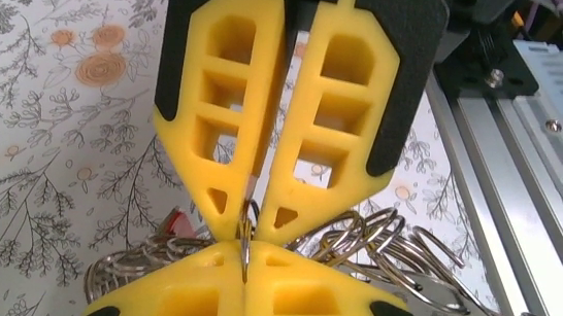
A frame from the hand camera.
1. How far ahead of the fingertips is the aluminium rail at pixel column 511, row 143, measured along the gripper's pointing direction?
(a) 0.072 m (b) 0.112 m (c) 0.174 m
(c)
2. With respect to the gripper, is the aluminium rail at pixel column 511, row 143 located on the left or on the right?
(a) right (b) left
(a)
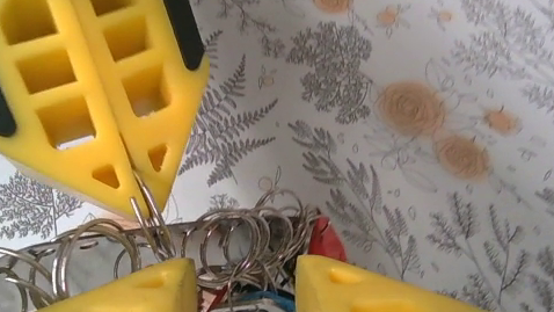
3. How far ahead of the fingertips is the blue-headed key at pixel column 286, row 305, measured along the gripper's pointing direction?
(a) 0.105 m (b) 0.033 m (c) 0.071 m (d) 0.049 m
(b)
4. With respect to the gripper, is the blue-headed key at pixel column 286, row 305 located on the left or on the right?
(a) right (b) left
(a)
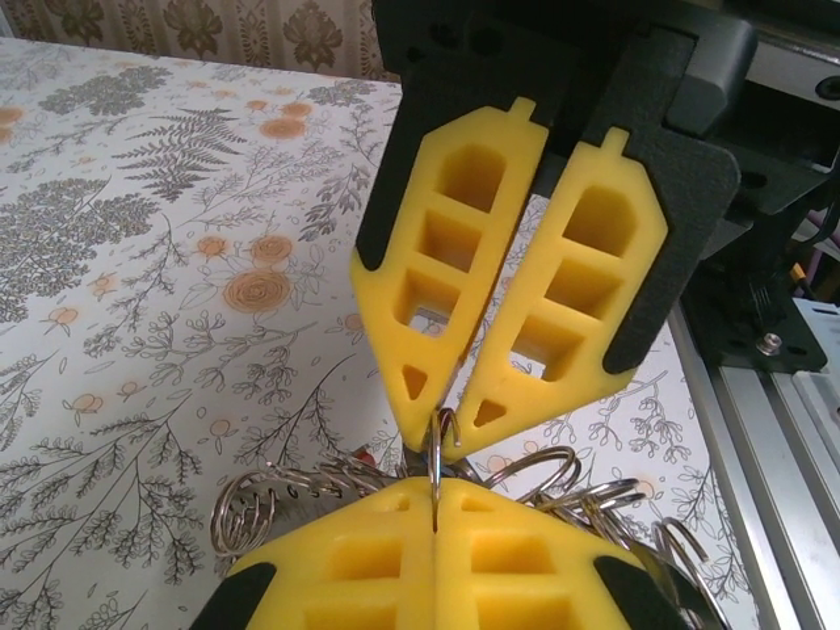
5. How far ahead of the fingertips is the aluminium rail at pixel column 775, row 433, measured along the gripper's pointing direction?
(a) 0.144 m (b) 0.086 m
(a)
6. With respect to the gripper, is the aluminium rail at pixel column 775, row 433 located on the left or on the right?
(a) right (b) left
(a)
